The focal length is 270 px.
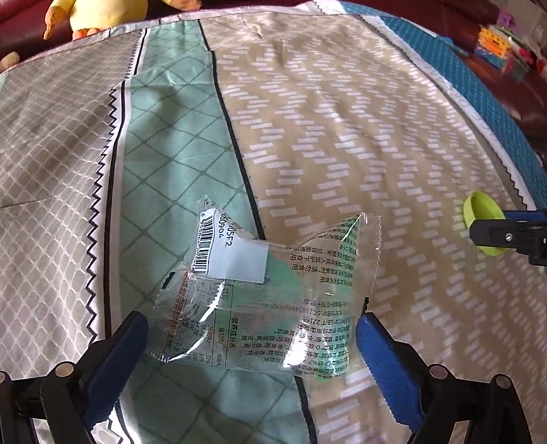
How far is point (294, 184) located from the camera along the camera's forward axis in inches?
6.51

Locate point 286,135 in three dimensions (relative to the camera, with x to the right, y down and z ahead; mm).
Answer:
(10, -63, 189)

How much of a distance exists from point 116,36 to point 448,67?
1.743 feet

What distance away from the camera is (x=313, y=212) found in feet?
0.51

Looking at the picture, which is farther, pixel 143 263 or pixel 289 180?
pixel 289 180

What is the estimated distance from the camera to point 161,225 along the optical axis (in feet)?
0.46

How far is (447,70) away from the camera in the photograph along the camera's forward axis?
317 millimetres

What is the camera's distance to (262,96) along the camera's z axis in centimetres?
21.3

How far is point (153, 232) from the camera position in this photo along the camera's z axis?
0.443 ft

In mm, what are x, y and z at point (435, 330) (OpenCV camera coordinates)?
(96, 60, 126)

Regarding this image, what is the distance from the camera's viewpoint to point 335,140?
19.3cm

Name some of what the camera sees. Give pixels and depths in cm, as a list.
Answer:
- patterned cloth (345, 133): 19.8 cm
- lid (478, 210): 17.1 cm

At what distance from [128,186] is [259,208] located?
8.1cm

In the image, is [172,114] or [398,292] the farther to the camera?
[172,114]

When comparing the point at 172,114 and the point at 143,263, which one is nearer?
the point at 143,263

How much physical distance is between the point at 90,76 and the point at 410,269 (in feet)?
1.23

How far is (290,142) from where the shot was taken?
18.5 centimetres

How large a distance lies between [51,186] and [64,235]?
0.177 feet
